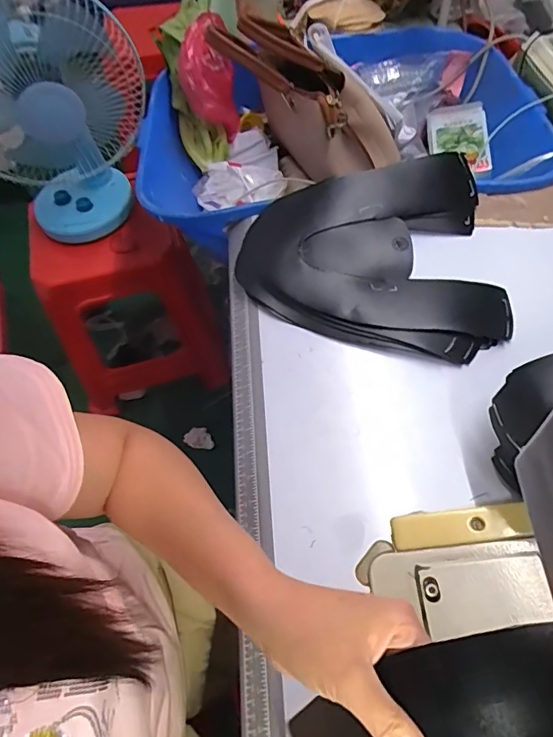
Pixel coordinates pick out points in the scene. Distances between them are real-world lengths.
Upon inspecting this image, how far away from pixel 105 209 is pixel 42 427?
83.2cm

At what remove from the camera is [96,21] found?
71.9 cm

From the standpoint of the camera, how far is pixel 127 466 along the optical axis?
0.403 m

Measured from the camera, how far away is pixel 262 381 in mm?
523

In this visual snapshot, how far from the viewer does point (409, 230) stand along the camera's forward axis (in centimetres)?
60.9

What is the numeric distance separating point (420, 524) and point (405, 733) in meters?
0.219

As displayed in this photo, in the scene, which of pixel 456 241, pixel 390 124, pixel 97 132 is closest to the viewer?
pixel 456 241

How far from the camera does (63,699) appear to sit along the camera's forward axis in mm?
263

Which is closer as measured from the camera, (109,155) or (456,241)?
(456,241)

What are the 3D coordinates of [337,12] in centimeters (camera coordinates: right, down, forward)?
(11.4, -66.3, 90.4)

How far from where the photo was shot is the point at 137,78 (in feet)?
2.746

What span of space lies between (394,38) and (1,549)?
1.017 meters

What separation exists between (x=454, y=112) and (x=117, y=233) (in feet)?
2.290

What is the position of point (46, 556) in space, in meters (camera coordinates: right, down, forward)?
(-0.132, 0.108, 0.278)

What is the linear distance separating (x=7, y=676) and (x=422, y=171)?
0.617 metres

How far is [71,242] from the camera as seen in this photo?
1020 millimetres

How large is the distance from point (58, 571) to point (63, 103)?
740 millimetres

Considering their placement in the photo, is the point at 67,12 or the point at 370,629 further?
the point at 67,12

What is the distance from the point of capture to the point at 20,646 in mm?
241

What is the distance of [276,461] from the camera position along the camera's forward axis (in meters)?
0.473

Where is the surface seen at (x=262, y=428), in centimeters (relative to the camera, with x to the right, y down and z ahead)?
(-1.4, 6.1, 49.3)

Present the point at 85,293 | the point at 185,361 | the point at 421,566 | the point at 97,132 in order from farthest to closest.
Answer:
the point at 185,361 > the point at 85,293 > the point at 97,132 > the point at 421,566

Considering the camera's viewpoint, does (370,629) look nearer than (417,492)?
Yes
